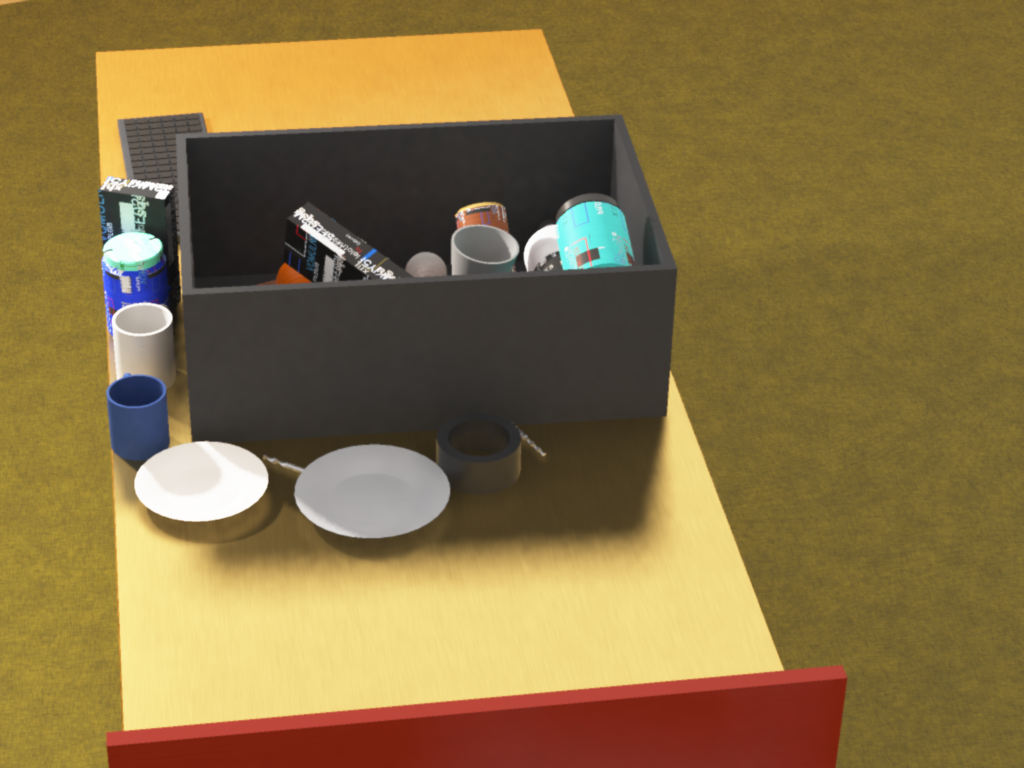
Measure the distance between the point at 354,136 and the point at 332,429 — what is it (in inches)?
17.35

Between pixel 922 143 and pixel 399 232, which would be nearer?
pixel 399 232

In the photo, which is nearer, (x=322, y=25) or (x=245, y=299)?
(x=245, y=299)

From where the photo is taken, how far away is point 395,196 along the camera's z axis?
3.284m

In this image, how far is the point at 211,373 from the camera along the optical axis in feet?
9.656

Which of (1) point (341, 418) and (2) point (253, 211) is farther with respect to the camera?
(2) point (253, 211)

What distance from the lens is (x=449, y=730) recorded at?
95.12 inches

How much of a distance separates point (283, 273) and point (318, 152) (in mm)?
175

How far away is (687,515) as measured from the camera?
2.901m

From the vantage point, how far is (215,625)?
2715mm

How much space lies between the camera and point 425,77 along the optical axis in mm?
3827

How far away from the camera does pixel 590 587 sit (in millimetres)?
2785

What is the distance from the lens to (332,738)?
2.397 meters

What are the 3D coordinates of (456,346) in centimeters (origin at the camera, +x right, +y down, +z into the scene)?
(-6.8, -4.6, 296.8)

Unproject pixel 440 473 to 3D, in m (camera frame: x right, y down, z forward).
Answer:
(-0.087, 0.109, 2.931)

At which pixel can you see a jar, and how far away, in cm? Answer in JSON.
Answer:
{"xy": [134, 273], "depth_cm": 311.8}

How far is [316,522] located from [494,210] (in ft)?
1.777

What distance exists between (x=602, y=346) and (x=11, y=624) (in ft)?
4.904
